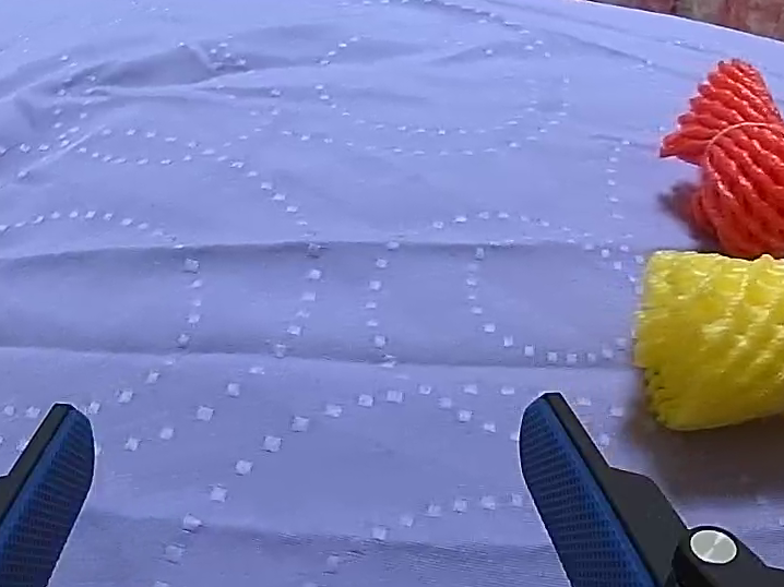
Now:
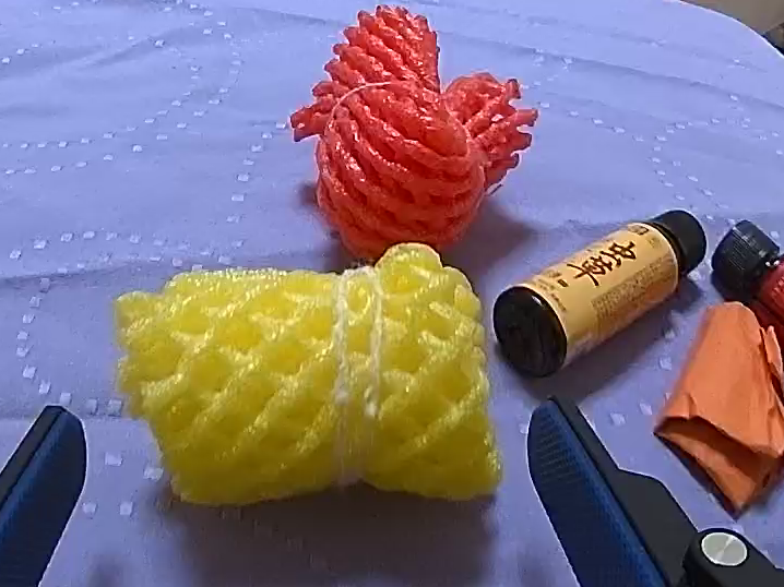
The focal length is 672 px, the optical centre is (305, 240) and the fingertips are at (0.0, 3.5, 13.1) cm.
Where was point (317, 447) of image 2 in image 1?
out of view
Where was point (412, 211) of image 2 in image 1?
[780, 223]
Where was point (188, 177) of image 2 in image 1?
[563, 176]
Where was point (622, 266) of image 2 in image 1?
out of view
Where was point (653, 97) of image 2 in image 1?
out of view
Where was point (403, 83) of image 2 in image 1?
[772, 124]
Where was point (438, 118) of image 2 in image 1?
out of view
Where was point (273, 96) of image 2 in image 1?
[609, 116]
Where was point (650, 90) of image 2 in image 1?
out of view
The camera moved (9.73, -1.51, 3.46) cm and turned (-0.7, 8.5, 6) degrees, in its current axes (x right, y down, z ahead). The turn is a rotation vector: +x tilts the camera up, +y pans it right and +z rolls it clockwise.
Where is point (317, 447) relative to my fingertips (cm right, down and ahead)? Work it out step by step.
Same point in image 1: out of view, so can't triangulate
Depth ≈ 11.1 cm
Right of the camera = (x − centre x) × depth ÷ focal length = (317 − 305) × 11.1 ÷ 672 = 0.2 cm
Down from the camera = (y − centre y) × depth ÷ focal length = (447 − 240) × 11.1 ÷ 672 = 3.4 cm
From the fingertips = (right, down, depth) − fingertips = (0.2, 3.4, 11.1) − (0.0, 3.5, 13.1) = (0.2, -0.1, -2.0) cm
Is that point where the fingertips would close? yes
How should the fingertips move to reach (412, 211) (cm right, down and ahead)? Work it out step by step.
Same point in image 1: (780, 223)
Lens distortion: too large to triangulate
Depth ≈ 16.1 cm
Right of the camera = (x − centre x) × depth ÷ focal length = (412 − 305) × 16.1 ÷ 672 = 2.6 cm
Down from the camera = (y − centre y) × depth ÷ focal length = (211 − 240) × 16.1 ÷ 672 = -0.7 cm
From the fingertips = (right, down, depth) − fingertips = (2.6, -0.7, 16.1) − (0.0, 3.5, 13.1) = (2.6, -4.2, 3.0) cm
Is that point where the fingertips would close? no
